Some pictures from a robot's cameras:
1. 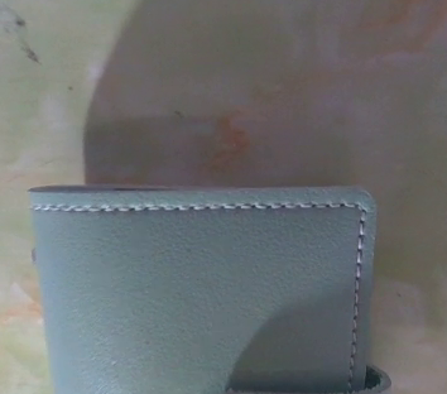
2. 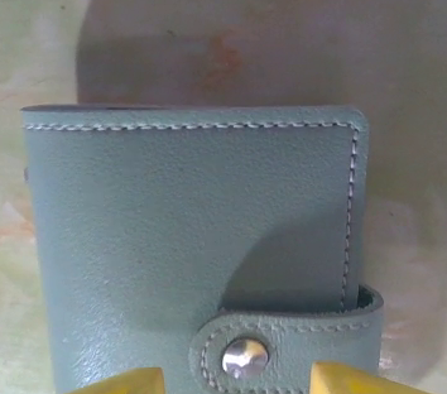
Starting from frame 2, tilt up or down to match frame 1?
up

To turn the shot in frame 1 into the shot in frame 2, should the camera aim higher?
no

